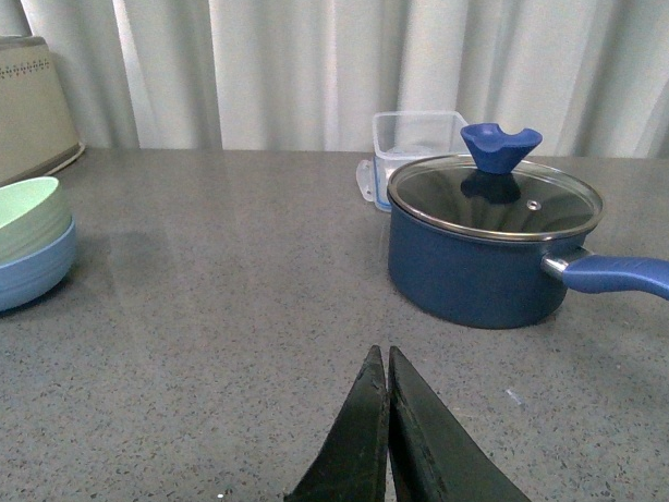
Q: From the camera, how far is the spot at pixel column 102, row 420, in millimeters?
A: about 273 millimeters
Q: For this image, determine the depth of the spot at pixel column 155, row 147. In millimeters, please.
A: about 784 millimeters
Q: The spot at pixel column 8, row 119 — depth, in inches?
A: about 22.8 inches
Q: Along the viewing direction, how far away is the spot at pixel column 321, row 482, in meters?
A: about 0.061 meters
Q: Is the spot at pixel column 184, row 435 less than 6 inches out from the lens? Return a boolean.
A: false
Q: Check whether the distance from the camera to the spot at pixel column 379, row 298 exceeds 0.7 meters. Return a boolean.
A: false
